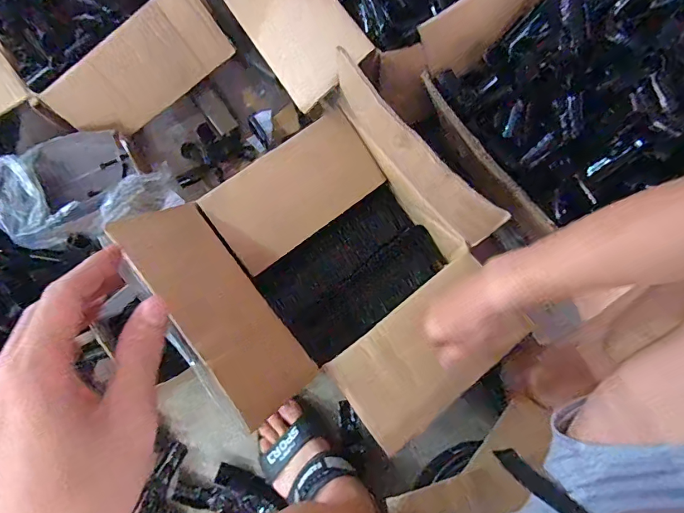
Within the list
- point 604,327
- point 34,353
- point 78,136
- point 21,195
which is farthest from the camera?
point 78,136

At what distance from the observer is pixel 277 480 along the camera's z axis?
620 mm

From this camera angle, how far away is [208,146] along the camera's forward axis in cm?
78.5

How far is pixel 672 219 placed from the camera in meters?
0.336

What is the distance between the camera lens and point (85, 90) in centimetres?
71.7

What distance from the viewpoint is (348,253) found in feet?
2.286

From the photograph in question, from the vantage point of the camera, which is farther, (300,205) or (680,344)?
(300,205)

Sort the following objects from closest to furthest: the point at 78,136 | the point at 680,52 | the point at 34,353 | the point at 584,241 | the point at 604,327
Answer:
the point at 34,353 < the point at 584,241 < the point at 604,327 < the point at 680,52 < the point at 78,136

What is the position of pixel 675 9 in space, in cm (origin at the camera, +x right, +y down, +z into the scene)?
(40.5, -30.1, 56.0)

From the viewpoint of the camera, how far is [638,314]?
480 millimetres

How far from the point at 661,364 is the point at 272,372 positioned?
0.423 meters

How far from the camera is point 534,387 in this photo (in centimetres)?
62.2

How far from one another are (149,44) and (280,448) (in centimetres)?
68.8

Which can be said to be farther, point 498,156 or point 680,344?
point 498,156

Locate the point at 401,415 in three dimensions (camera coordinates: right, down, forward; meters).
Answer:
(0.074, 0.202, 0.560)

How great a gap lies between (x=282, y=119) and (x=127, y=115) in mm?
284

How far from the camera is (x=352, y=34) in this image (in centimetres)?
62.9

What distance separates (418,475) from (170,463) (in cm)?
37.4

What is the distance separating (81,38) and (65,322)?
684 millimetres

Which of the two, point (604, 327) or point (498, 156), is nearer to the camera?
point (604, 327)

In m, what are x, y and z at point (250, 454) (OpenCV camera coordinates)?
(-0.139, 0.300, 0.654)

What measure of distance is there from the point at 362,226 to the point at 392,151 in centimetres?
13.3

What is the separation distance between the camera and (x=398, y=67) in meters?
0.633
